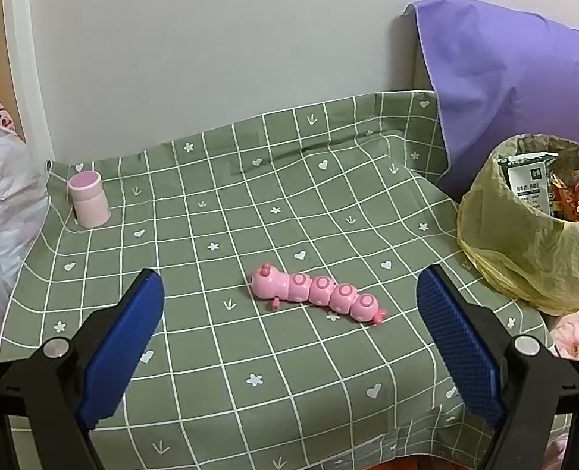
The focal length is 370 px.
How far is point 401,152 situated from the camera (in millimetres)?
580

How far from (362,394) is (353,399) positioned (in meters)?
0.01

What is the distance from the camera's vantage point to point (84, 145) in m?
0.50

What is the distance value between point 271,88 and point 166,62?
0.17 meters

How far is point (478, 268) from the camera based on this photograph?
16.35 inches

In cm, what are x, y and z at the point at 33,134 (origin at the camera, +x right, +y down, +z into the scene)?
(-36.5, -12.8, 41.2)

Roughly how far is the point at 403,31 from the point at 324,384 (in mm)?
549

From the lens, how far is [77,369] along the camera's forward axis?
0.230 feet

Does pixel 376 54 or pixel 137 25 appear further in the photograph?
pixel 376 54

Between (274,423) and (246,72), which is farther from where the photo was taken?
(246,72)

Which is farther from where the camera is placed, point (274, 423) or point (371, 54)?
point (371, 54)

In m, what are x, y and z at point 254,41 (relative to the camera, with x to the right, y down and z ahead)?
(-0.051, -0.280, 0.480)

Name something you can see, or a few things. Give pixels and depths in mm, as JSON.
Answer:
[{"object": "small pink cup", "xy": [88, 196], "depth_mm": 448}, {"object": "yellow bag", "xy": [540, 240], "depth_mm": 346}, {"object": "green checked cloth", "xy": [233, 216], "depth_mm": 512}, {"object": "pink caterpillar toy", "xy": [316, 295], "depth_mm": 382}]

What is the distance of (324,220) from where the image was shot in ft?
1.69

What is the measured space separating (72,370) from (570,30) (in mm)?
1017

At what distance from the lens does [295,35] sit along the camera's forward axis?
490 millimetres

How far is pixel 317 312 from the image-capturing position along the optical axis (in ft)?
1.27

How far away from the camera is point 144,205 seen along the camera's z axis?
519mm
